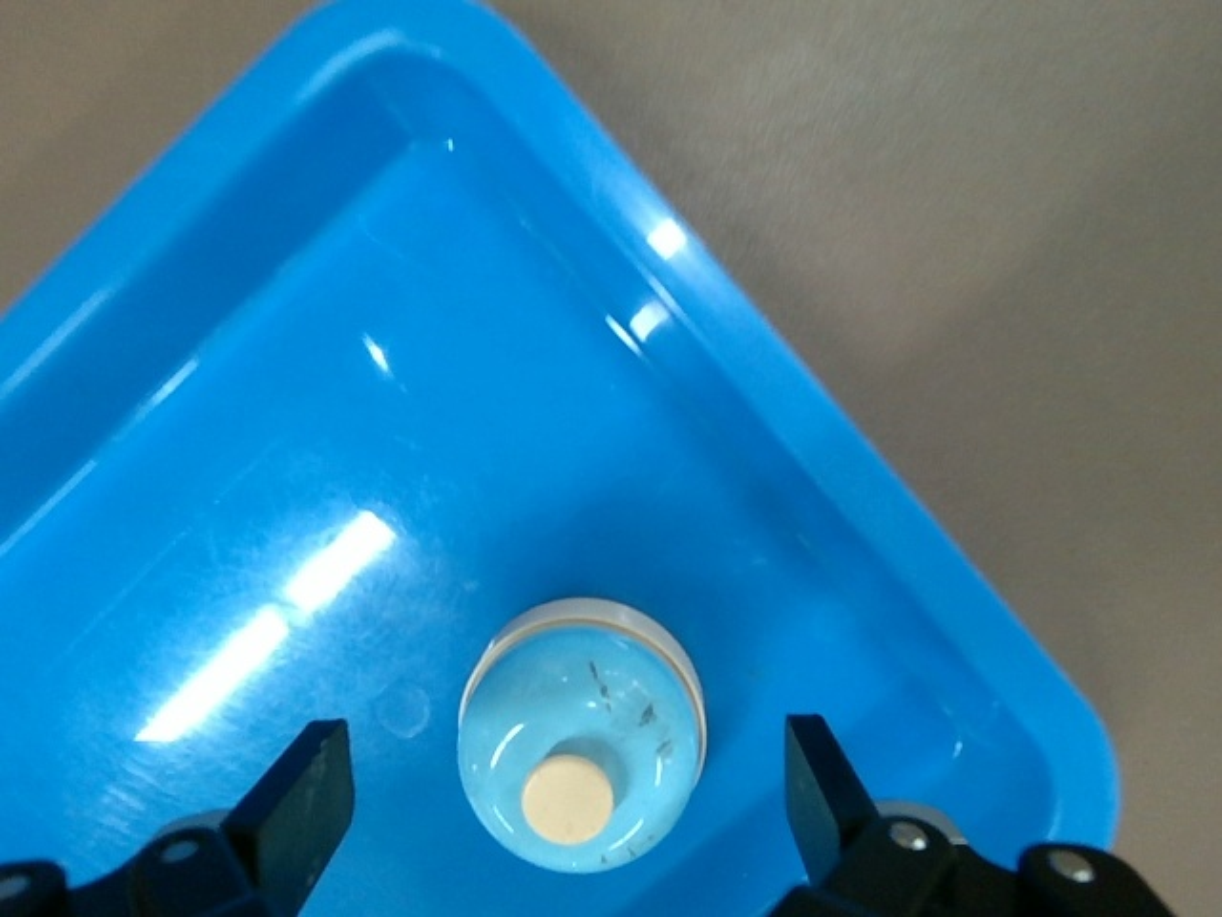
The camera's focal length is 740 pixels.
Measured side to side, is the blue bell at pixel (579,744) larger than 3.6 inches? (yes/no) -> No
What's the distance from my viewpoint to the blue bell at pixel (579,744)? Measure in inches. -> 6.6
